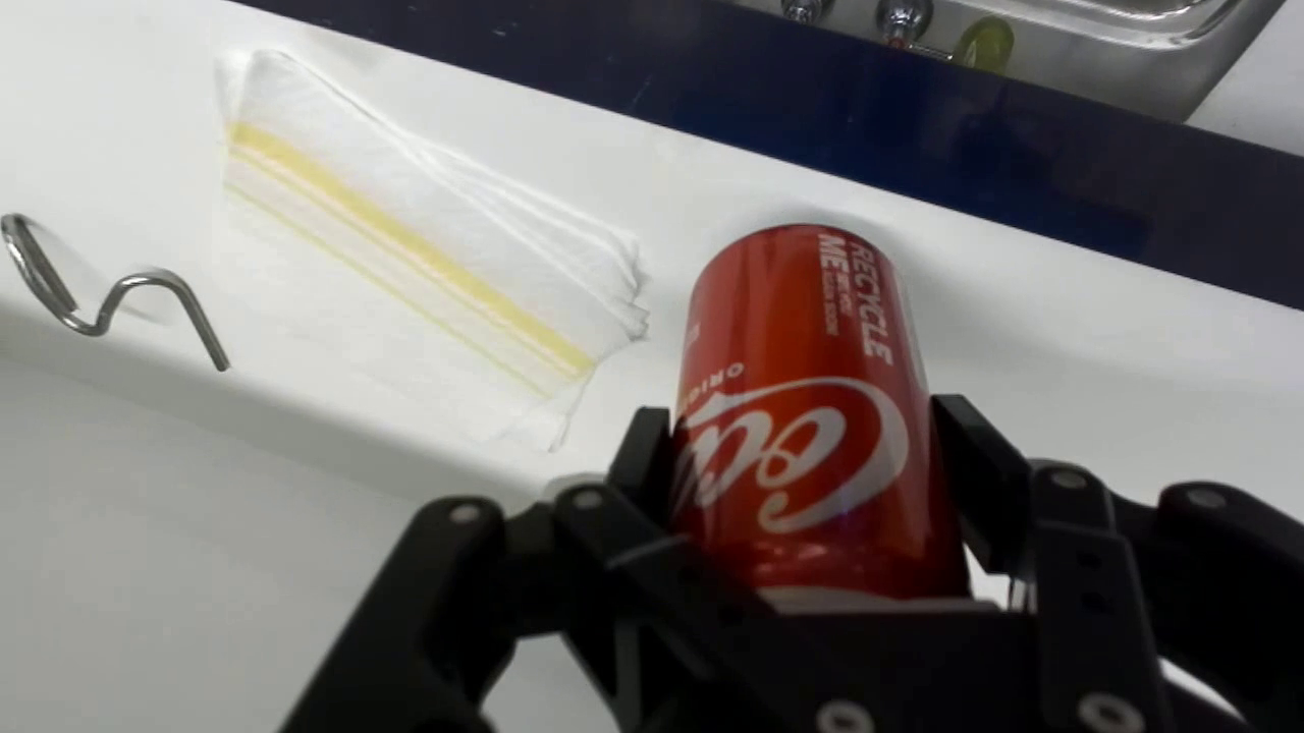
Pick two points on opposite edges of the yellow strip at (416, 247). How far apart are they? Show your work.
Actual size ≈ 14.8 cm
Edge pixels: (233, 124), (591, 366)
Apparent size = √((591 - 233)² + (366 - 124)²) = 432 px
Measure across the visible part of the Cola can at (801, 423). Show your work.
Actual size ≈ 5.2 cm
Edge pixels: (675, 446), (927, 401)
Apparent size = √((927 - 675)² + (446 - 401)²) = 256 px
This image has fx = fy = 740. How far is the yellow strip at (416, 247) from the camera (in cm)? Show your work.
Distance = focal length × actual size / apparent size = 740 × 14.8 / 432 = 25.4 cm
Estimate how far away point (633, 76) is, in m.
0.213
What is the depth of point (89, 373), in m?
0.460
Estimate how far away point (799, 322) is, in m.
0.157
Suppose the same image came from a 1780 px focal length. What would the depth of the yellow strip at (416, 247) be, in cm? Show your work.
Distance = focal length × actual size / apparent size = 1780 × 14.8 / 432 = 61.0 cm
